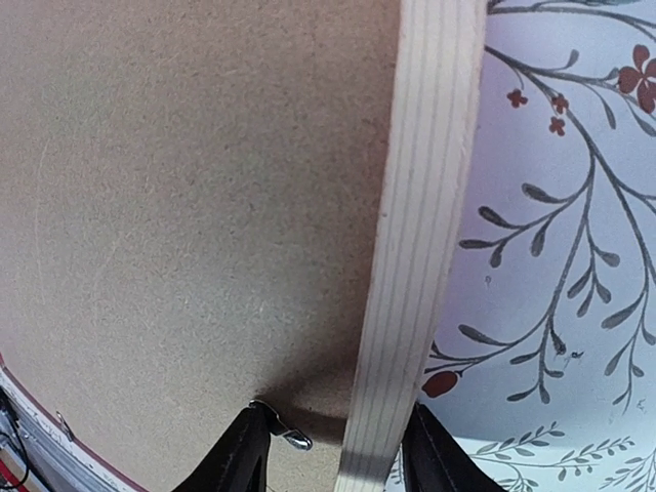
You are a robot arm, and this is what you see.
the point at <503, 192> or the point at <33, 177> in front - The point at <503, 192>.
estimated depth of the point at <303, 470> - 0.107 metres.
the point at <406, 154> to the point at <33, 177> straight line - 0.145 metres.
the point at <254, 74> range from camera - 0.073 metres.
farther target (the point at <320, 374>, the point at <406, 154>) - The point at <320, 374>.
